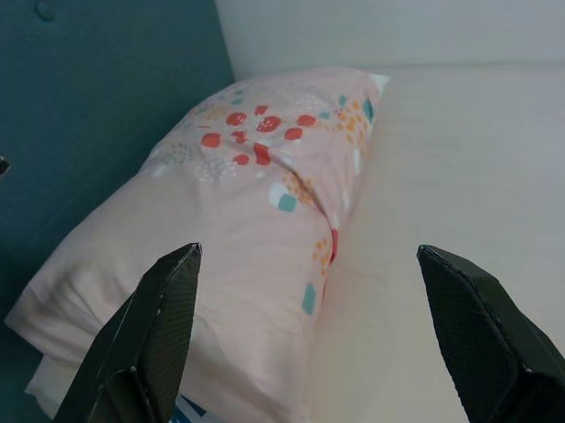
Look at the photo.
Question: how far away is the pillow seen at (254, 202) from the spot at (393, 375)
Roughly is fine. Write numbers in words.
Answer: twenty-five centimetres

Question: I want to know how far the spot at (52, 102) is from the camera. Roughly is fine. Write numbers in words.
Answer: fifty-one centimetres

Question: If I drew a straight line from the spot at (85, 274) to the spot at (453, 155), how long would it be? Roughly is fine. Write numbers in words.
Answer: fifty-seven centimetres

Question: Please determine how far apart the spot at (52, 102) and the spot at (484, 386) are. Roughly is fine. Write numbers in words.
Answer: sixty centimetres

Question: The pillow seen at (254, 202) or the spot at (453, 155), farther from camera?
Answer: the spot at (453, 155)

Question: Which of the spot at (484, 386) or the spot at (86, 315) is the shorter distance from the camera?
Answer: the spot at (484, 386)

Question: Which one's nearer, the spot at (455, 333) or the spot at (85, 274)?
Answer: the spot at (455, 333)

